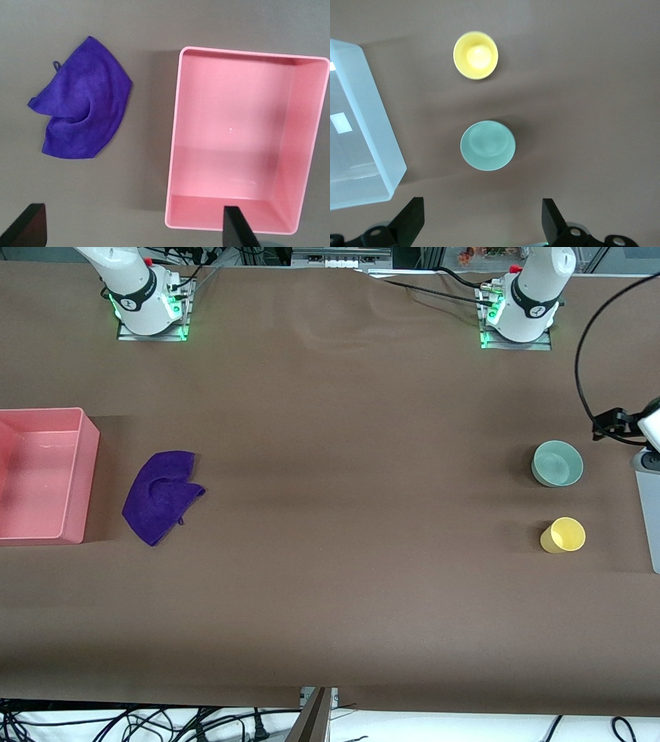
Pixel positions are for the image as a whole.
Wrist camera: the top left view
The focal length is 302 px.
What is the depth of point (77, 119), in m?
0.57
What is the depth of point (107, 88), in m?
0.57
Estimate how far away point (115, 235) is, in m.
0.65
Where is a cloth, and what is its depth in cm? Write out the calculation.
Position in the image: (85, 100)
Edge pixels: (47, 155), (112, 54)
Span in pixels = √((112 − 47)² + (155 − 54)²) = 120 px
Actual span ≈ 23.8 cm
Distance from the camera = focal length × actual span / span in pixels = 302 × 23.8 / 120 = 59.9 cm
